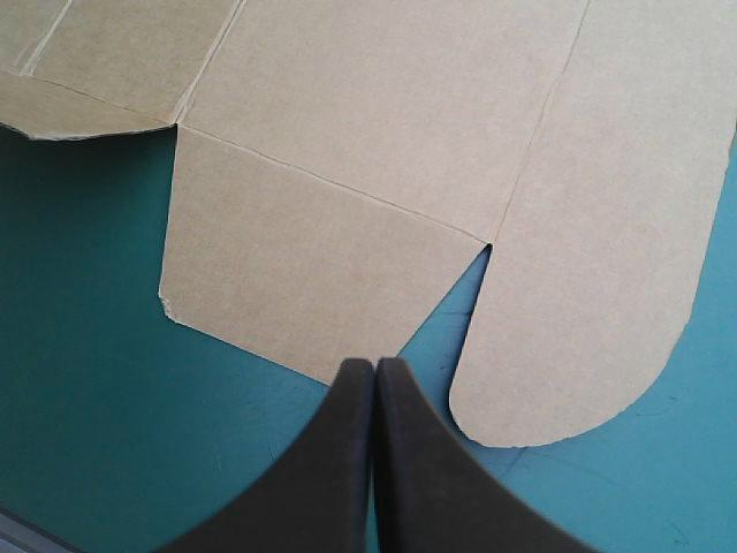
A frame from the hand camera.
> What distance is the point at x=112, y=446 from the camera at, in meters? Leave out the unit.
0.284
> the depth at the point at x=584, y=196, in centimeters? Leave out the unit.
29.9
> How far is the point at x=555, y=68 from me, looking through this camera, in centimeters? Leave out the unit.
31.4
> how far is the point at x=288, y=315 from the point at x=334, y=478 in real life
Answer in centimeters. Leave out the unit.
22.1
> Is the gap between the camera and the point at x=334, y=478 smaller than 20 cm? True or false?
true
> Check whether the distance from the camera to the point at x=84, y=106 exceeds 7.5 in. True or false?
true
